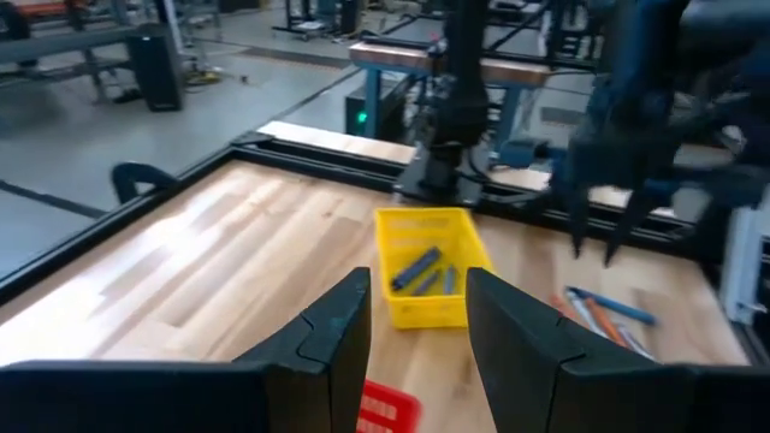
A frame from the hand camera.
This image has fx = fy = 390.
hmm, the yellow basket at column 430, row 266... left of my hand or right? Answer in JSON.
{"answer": "right"}
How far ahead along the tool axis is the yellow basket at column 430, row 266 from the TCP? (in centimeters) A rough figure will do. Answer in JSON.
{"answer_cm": 33}
